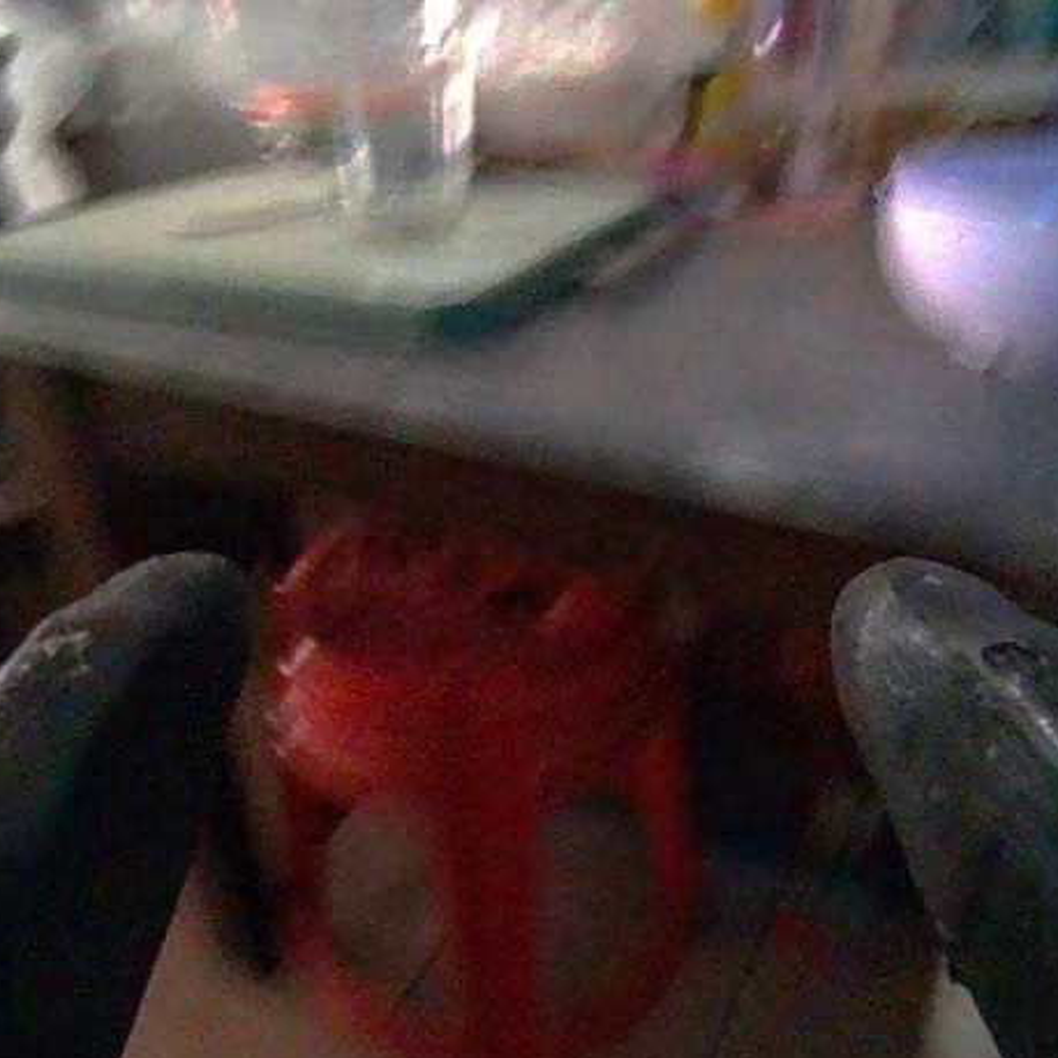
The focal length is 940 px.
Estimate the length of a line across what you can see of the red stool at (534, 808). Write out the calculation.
Actual size ≈ 36.1 cm
Edges: (290, 827), (684, 798)
Size in the image = √((684 − 290)² + (827 − 798)²) = 395 px
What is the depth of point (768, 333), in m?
0.428
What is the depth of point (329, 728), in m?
0.677
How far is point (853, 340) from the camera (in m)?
0.413
